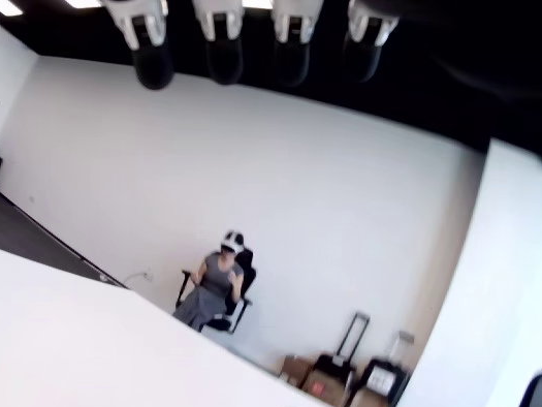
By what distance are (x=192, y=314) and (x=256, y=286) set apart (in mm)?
708

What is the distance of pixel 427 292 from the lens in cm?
324.7

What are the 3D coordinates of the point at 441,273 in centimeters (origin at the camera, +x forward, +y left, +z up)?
(326.1, -137.5, -56.5)

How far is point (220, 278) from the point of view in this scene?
11.409 ft

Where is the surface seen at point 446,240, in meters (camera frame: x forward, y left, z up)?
(3.329, -1.441, -0.303)

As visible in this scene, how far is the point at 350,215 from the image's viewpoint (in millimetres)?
3662

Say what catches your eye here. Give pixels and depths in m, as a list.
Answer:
- person (217,282): 3.481 m

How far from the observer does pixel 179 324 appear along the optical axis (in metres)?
0.86

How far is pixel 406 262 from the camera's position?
338.1cm

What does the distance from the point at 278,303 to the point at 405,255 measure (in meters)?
1.14

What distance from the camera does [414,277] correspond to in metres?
3.32

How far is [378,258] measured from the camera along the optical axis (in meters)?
3.46

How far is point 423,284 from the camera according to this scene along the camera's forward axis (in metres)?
3.28

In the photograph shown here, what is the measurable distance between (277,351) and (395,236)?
138.8 centimetres
